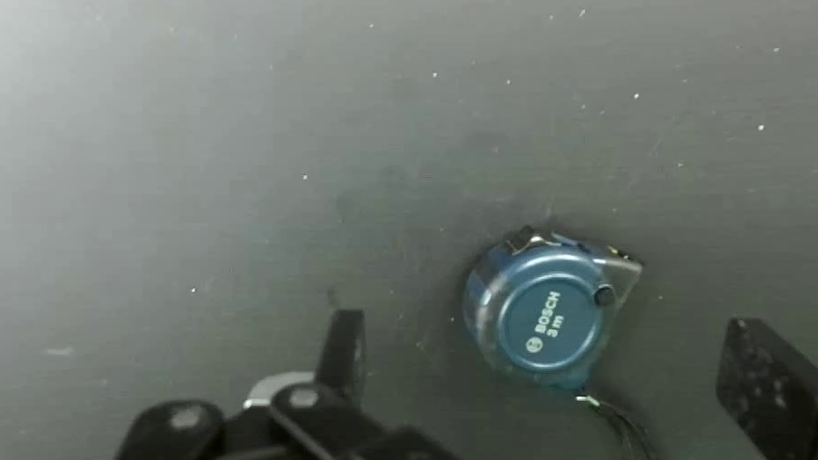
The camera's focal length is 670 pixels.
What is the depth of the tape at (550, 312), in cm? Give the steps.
True span ~ 6.0 cm
Opposite edges: (472, 267), (608, 335)
Span in pixels = sqrt((608 - 472)**2 + (335 - 267)**2) = 152 px
Distance = focal length * true span / span in pixels = 670 * 6.0 / 152 = 26.4 cm
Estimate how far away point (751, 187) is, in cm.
28.6
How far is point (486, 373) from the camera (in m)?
0.305
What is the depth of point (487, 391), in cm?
30.8
